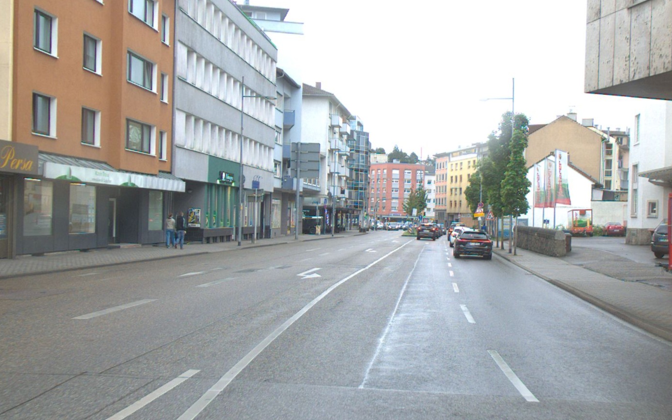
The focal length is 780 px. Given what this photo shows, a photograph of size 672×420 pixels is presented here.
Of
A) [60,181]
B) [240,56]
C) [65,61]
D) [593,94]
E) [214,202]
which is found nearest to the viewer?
[593,94]

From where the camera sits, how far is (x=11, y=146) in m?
24.4

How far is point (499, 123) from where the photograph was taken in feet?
164

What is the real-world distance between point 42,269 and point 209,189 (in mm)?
24402

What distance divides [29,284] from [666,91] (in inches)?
627

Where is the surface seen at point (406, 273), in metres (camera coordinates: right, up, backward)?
(2.35, -2.00, -25.74)

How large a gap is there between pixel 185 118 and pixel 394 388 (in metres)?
37.5

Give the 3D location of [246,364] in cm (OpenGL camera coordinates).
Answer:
(-99, -162, -865)

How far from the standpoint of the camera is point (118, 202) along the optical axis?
37.1m

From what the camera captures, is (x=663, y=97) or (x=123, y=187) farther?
(x=123, y=187)

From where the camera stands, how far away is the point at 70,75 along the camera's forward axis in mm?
29772

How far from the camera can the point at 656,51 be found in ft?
51.4

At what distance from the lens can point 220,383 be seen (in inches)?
301

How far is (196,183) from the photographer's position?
46.8m

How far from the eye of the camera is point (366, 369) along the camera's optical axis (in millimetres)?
8643

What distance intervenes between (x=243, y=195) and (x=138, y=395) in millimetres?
41657

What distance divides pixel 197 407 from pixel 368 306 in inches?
347

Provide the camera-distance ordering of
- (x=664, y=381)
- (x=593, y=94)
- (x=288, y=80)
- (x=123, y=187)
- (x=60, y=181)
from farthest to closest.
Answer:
(x=288, y=80), (x=123, y=187), (x=60, y=181), (x=593, y=94), (x=664, y=381)

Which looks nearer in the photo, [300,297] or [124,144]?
[300,297]

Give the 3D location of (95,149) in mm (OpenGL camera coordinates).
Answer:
(-9587, 2322, -31966)

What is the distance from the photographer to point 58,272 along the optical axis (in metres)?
24.1

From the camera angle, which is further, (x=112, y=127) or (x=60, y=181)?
(x=112, y=127)

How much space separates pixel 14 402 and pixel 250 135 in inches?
1970
